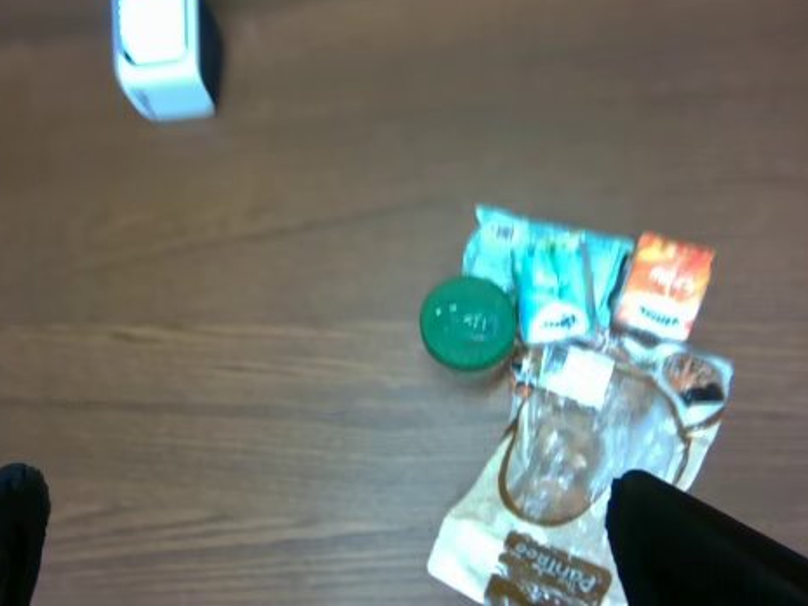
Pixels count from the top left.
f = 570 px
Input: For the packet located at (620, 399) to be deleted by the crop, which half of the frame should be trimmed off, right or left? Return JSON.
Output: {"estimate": "right"}
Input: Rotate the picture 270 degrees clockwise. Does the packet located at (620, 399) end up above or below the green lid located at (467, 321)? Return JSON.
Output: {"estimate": "above"}
